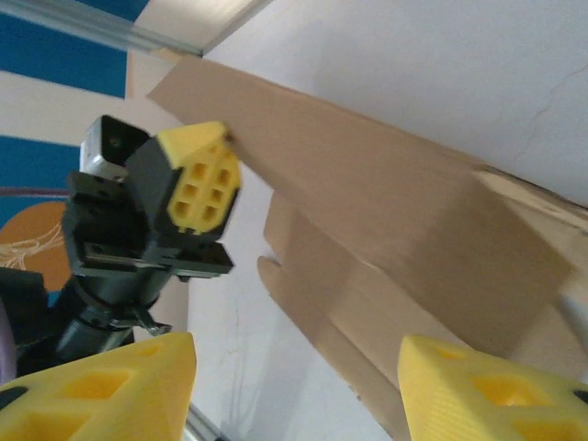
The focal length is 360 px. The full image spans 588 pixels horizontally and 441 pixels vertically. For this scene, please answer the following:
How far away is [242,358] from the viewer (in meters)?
0.574

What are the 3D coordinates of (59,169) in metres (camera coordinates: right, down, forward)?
(-0.425, -0.093, 0.653)

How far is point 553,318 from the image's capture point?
24.7 centimetres

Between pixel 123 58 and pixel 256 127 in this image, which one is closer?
pixel 256 127

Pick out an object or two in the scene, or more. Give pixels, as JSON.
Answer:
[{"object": "paper box", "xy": [395, 210]}]

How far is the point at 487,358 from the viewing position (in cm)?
7.5

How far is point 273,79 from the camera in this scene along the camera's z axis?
0.540 metres

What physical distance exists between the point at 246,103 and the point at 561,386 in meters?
0.198

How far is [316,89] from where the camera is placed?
1.519 ft

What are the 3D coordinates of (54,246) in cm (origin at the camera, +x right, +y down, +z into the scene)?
(-43.0, 4.7, 64.7)

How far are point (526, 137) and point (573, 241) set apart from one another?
0.086 m

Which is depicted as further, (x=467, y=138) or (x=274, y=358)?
(x=274, y=358)

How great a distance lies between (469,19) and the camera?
1.013ft

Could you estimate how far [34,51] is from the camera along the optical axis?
630 millimetres

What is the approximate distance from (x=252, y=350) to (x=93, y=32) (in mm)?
650

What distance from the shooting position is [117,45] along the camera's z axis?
2.334 feet

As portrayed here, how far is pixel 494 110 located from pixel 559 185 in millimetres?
78

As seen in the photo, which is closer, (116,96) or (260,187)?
(260,187)
